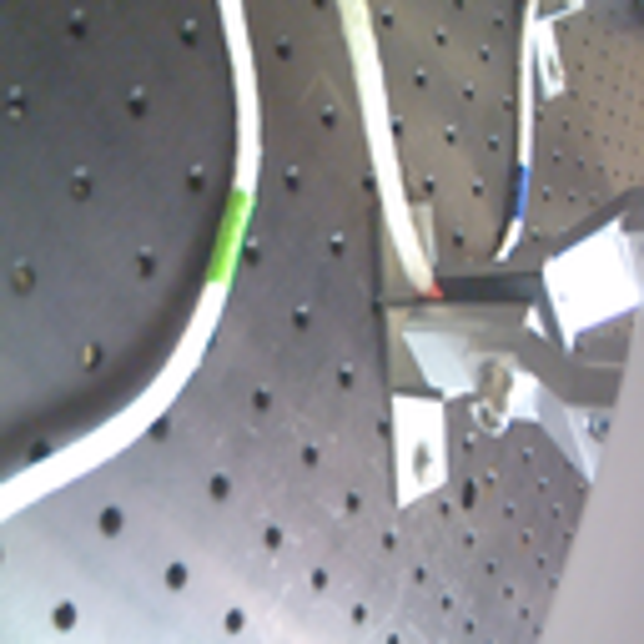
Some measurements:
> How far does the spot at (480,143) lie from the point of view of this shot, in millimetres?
238 mm.
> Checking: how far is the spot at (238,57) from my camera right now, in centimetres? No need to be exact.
15 cm.
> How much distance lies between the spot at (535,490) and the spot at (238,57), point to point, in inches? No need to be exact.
9 in.
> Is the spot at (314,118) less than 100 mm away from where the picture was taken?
Nope.
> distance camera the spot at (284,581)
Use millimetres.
170 mm.
